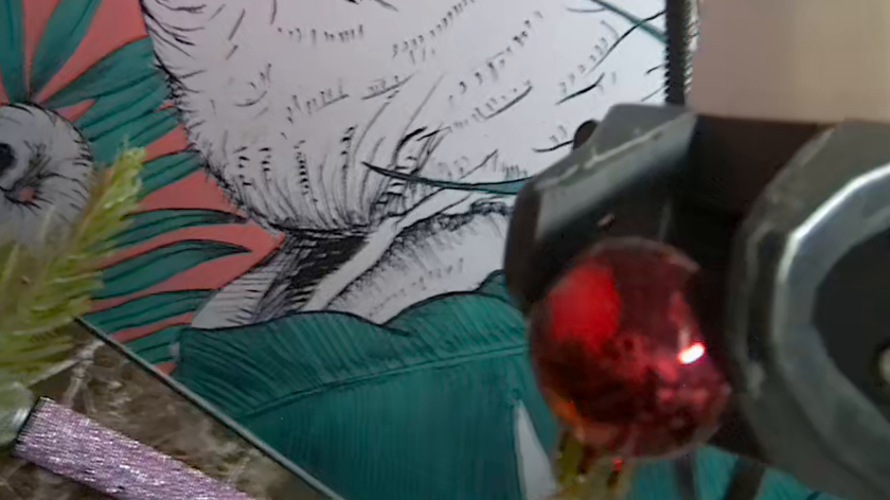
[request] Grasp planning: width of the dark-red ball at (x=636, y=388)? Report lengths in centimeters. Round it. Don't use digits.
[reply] Two centimetres
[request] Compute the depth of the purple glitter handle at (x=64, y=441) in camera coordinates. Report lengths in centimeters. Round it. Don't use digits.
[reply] Fifty-three centimetres
